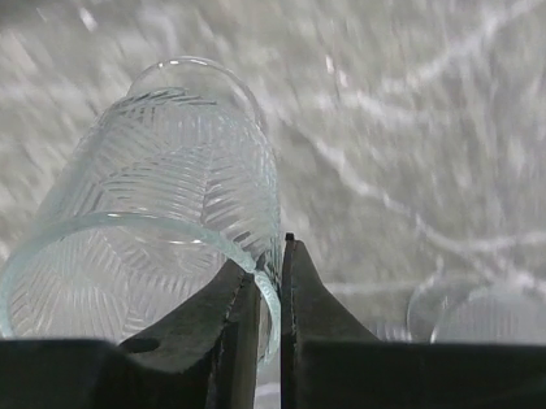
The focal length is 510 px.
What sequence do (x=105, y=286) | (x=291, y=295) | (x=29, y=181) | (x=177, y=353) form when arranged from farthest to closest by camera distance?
(x=29, y=181) > (x=105, y=286) > (x=291, y=295) > (x=177, y=353)

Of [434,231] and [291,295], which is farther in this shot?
[434,231]

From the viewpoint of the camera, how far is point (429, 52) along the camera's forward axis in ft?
0.885

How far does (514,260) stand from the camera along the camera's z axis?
0.305 m

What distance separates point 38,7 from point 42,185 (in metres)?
0.087

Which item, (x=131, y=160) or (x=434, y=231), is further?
(x=434, y=231)

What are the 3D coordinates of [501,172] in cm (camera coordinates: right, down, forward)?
(13.2, -1.9, 29.1)

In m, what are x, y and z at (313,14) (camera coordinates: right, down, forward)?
(0.021, -0.097, 0.258)

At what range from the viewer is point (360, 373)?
33mm

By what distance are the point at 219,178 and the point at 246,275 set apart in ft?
0.112

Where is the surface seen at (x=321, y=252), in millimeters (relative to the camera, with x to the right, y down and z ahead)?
(27, 27, 288)

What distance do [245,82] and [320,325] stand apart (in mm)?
197

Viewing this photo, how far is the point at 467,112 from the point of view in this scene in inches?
11.02

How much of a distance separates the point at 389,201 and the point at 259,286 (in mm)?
187

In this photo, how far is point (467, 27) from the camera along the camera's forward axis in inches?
10.60

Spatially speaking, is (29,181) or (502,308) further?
(502,308)

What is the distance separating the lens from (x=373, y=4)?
26.1cm

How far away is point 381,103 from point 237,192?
0.161 meters

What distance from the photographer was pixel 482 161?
0.288 meters

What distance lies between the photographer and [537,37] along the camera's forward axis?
27.5 centimetres

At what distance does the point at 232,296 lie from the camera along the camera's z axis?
3.92 inches

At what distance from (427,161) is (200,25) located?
142 millimetres

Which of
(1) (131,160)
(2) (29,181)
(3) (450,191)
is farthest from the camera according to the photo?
(3) (450,191)
